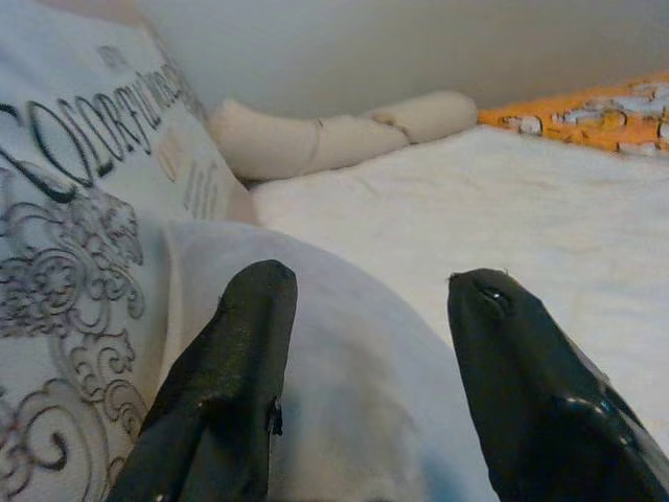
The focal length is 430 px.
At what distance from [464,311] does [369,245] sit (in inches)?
23.48

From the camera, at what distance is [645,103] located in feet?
3.46

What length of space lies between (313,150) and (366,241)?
0.40 m

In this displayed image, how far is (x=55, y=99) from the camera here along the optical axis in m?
0.30

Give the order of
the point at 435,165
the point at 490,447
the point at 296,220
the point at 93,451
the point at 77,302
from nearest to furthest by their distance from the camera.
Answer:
the point at 490,447 → the point at 93,451 → the point at 77,302 → the point at 296,220 → the point at 435,165

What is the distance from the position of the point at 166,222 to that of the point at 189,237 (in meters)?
0.09

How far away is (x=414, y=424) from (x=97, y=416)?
13.2 cm

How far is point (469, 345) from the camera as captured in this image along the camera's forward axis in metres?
0.09

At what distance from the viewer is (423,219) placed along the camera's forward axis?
73.3 cm

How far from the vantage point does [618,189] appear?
2.297 ft

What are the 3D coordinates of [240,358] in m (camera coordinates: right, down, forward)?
(-0.015, 0.016, 0.066)

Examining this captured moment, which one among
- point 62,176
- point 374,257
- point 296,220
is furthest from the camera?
point 296,220

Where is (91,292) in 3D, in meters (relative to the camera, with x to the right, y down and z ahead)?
(-0.126, 0.020, 0.218)

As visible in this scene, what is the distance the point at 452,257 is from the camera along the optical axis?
60.6cm

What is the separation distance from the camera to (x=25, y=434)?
0.470ft

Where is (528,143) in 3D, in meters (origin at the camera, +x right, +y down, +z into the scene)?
(0.430, -0.245, 0.958)

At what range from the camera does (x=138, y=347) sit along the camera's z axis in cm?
23.7

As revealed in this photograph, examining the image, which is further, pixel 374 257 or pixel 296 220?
pixel 296 220

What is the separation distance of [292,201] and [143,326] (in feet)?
2.22

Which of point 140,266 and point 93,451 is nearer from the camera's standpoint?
point 93,451

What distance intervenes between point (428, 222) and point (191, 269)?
1.671 feet

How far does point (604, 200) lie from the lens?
67.7 centimetres

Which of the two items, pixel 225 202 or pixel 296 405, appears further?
pixel 225 202
